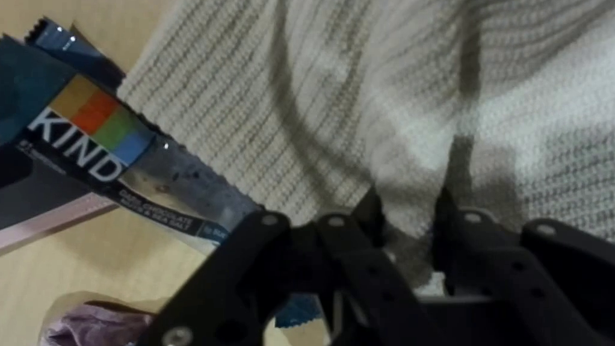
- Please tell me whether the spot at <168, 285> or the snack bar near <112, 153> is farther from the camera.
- the spot at <168, 285>
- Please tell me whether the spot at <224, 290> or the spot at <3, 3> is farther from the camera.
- the spot at <3, 3>
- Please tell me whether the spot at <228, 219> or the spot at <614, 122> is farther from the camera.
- the spot at <228, 219>
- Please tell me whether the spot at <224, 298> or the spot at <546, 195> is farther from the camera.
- the spot at <546, 195>
